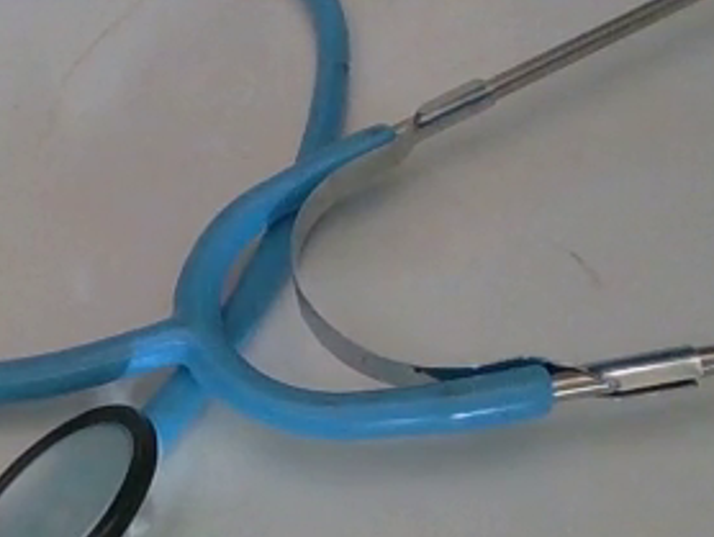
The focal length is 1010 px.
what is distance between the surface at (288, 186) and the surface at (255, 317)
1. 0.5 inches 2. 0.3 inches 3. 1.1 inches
3.

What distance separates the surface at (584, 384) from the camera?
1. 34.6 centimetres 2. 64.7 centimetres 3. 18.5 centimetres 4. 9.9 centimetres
3.

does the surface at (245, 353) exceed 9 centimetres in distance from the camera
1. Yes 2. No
1.

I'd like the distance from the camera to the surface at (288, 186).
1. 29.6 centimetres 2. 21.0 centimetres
2.

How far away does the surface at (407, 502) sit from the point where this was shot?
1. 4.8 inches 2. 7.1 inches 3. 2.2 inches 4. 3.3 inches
2.

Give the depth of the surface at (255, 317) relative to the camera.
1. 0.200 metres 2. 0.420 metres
1.

